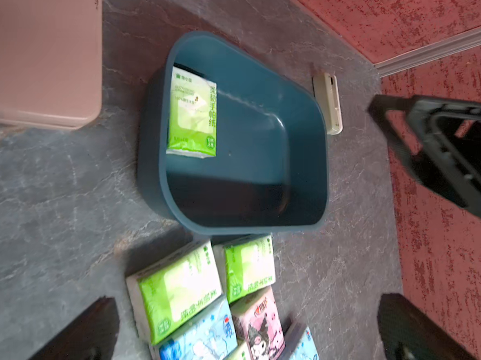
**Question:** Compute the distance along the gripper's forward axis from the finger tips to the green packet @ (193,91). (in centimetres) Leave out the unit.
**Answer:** 19.7

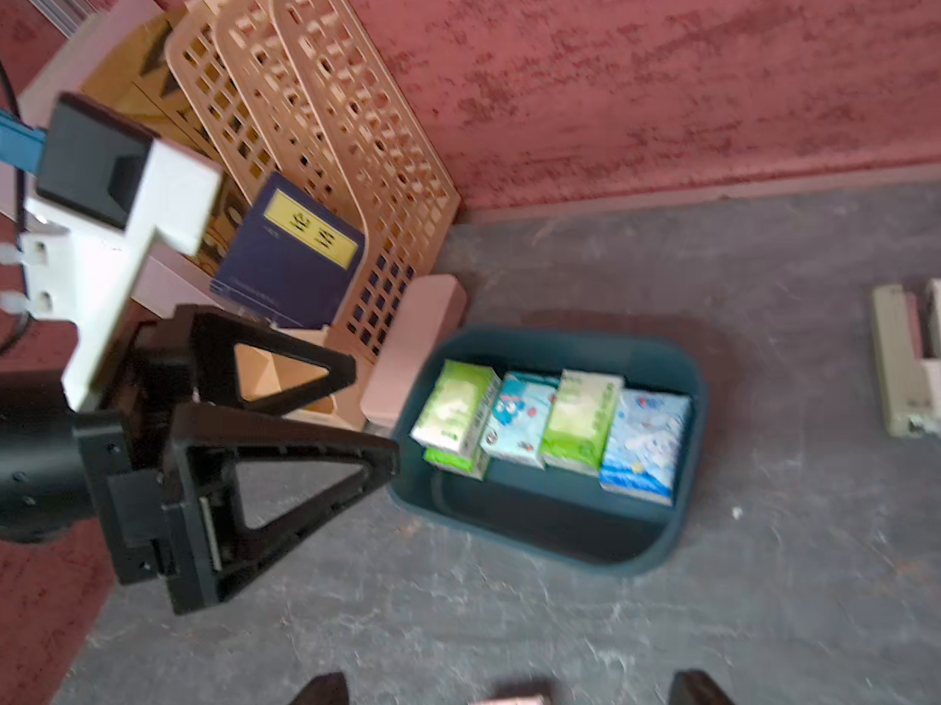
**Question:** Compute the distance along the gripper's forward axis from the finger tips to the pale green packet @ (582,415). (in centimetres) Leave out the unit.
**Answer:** 29.9

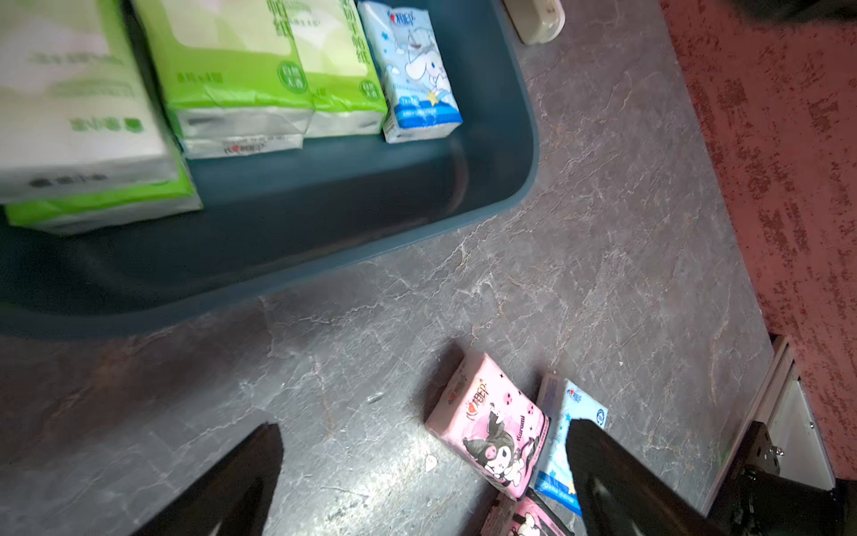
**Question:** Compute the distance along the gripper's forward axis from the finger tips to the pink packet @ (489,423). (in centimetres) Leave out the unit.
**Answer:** 6.0

